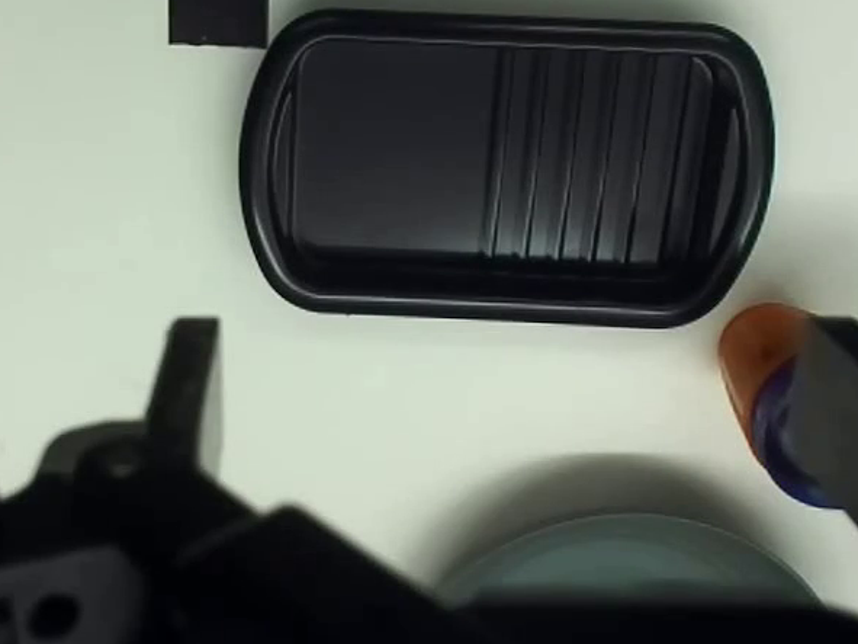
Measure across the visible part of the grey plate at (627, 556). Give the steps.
Physical size ≈ 16.3 cm
Edges: (468, 558), (778, 558)
Size in pixels = 778 - 468 = 310 px
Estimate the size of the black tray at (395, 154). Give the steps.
Physical size ≈ 25.6 cm
Edges: (240, 156), (769, 180)
Size in pixels = √((769 - 240)² + (180 - 156)²) = 530 px
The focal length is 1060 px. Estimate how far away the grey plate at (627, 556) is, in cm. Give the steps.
Depth = focal length × physical size / size in pixels = 1060 × 16.3 / 310 = 55.7 cm
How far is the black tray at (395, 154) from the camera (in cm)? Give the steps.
Depth = focal length × physical size / size in pixels = 1060 × 25.6 / 530 = 51.2 cm
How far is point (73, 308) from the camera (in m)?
0.584
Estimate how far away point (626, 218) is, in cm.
54.8
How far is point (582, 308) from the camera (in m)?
0.542
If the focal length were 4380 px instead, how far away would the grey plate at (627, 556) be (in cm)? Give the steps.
Depth = focal length × physical size / size in pixels = 4380 × 16.3 / 310 = 230.3 cm
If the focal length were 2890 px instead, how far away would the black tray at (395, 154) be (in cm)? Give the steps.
Depth = focal length × physical size / size in pixels = 2890 × 25.6 / 530 = 139.6 cm
